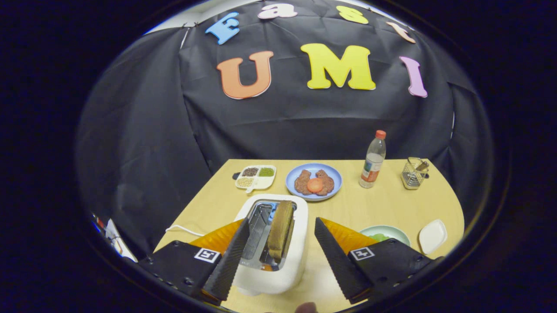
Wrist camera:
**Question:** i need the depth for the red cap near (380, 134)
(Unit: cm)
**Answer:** 33.7 cm

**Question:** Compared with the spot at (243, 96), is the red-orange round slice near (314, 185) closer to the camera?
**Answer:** yes

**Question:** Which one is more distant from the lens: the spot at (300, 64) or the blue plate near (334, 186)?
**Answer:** the spot at (300, 64)

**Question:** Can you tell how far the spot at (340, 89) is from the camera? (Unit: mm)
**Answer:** 579 mm

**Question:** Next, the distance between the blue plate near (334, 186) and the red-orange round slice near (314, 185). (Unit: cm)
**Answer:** 7.1 cm

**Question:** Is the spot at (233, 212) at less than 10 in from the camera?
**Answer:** no

